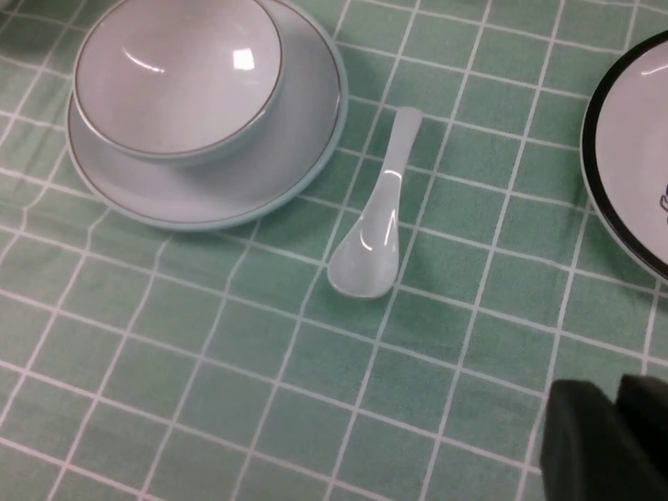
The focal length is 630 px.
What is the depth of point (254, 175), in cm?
39.9
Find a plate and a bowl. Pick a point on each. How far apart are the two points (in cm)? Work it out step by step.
Plate: at (208, 197), depth ~ 39.4 cm
Bowl: at (180, 58), depth ~ 37.4 cm
Offset in the image plane ~ 8.1 cm
Depth offset = 39.4 - 37.4 = 2.0 cm
Straight-line distance = sqrt(offset in the image plane**2 + depth offset**2) = sqrt(8.1**2 + 2.0**2) = 8.3 cm
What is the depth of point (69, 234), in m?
0.40
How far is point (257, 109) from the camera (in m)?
0.37
